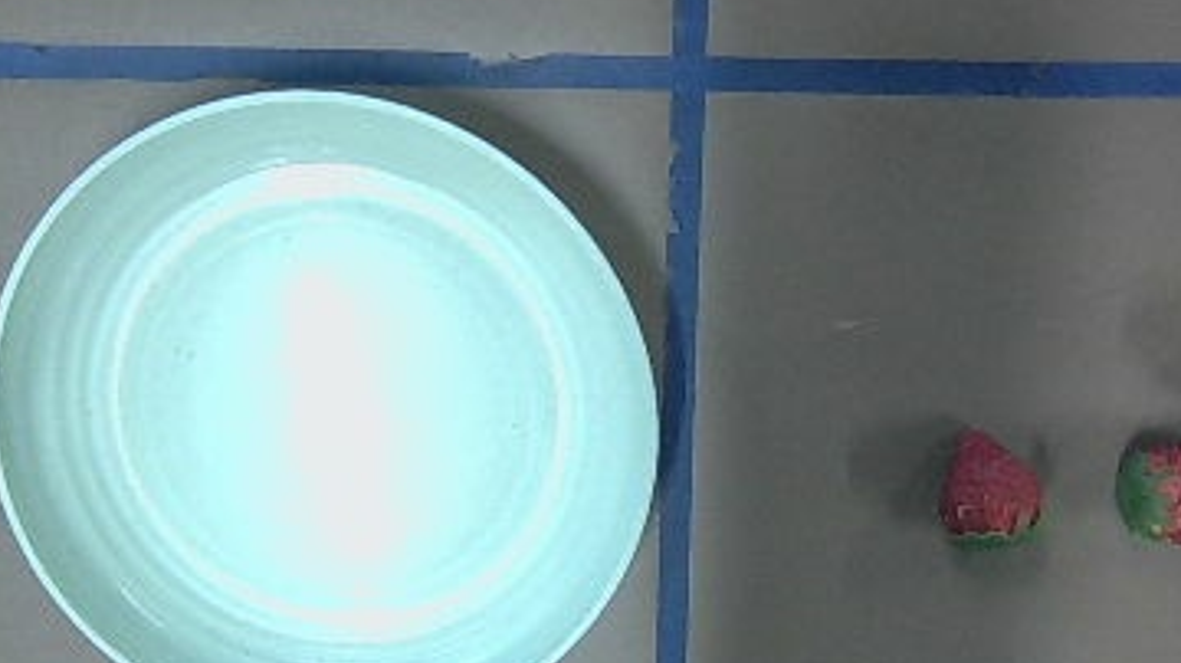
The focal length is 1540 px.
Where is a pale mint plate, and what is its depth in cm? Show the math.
Location: (323, 421)
Edges: (16, 264), (623, 568)
Span in pixels = √((623 - 16)² + (568 - 264)²) = 679 px
Physical span ≈ 19.6 cm
Distance from the camera = focal length · physical span / span in pixels = 1540 · 19.6 / 679 = 44.5 cm
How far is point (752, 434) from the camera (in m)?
0.473
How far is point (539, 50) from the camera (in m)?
0.441
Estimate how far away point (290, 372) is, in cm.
46.2
